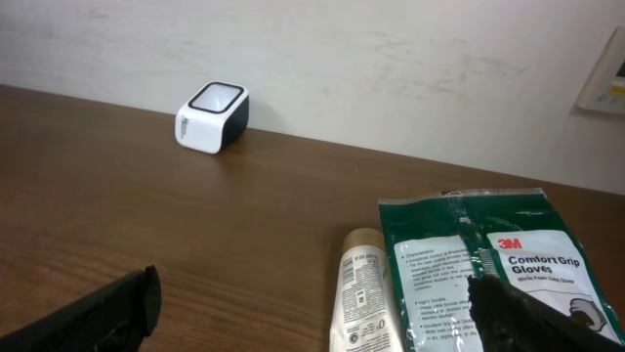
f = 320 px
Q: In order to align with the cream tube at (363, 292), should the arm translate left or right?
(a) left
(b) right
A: b
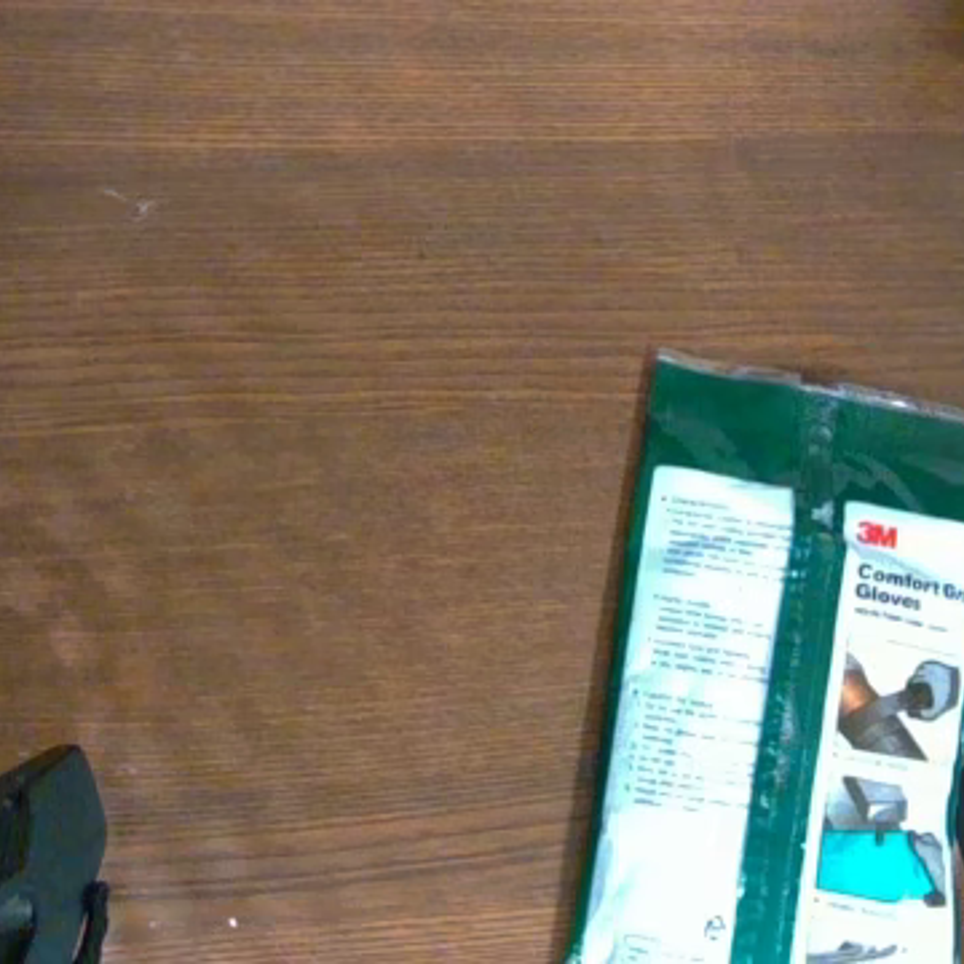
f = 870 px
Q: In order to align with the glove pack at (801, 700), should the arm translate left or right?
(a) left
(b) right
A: b
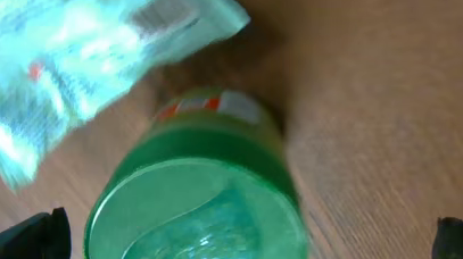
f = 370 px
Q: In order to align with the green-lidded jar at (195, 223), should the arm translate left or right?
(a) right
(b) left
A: b
